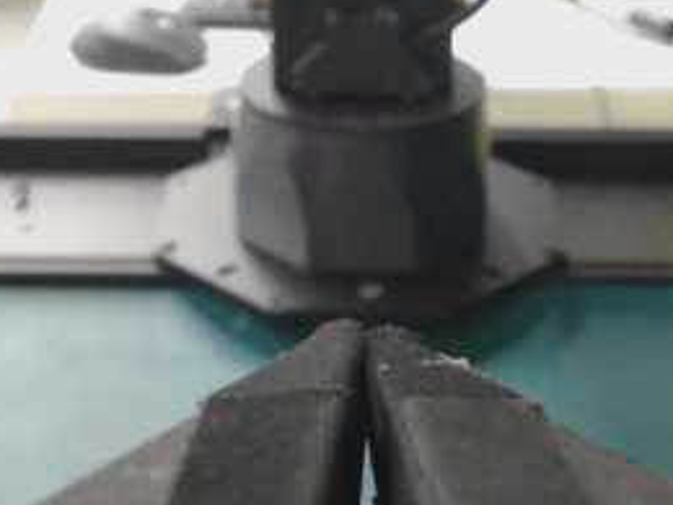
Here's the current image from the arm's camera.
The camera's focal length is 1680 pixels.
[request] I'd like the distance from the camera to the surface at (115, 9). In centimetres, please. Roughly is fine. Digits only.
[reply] 117
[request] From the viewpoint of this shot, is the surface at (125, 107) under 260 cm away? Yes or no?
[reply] Yes.
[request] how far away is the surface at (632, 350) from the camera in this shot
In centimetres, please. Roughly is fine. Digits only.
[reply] 74
